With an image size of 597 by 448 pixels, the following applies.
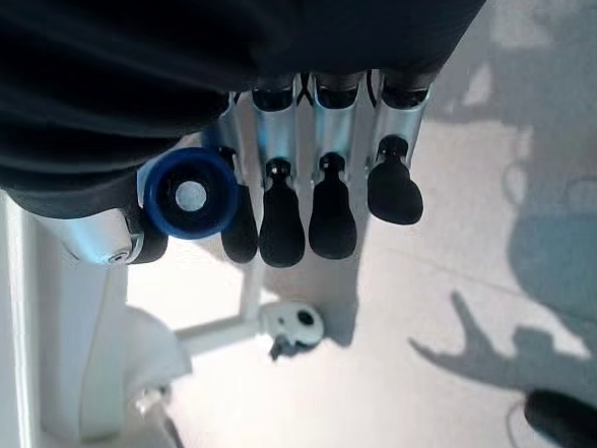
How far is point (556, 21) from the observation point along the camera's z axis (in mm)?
428

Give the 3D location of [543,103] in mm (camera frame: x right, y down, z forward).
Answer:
(325, -160, 437)

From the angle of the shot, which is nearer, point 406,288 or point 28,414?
point 28,414

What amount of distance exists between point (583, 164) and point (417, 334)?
1.130 feet

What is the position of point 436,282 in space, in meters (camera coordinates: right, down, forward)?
(0.229, 0.098, 0.537)

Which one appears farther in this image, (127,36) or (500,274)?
(500,274)

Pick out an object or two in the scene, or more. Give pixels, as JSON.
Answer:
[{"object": "blue crank handle", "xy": [191, 194]}]

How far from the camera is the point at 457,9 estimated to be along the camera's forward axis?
0.073 m

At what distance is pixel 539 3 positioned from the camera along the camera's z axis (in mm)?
442

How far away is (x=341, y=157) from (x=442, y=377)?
54.4 cm

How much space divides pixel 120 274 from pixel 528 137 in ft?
1.712

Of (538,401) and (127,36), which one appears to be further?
(538,401)

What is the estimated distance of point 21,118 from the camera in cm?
4.9

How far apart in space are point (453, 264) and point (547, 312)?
5.17 inches

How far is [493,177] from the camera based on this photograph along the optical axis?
473 millimetres

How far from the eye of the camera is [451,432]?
54.1 centimetres

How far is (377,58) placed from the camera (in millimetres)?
83

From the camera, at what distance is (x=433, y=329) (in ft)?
1.790
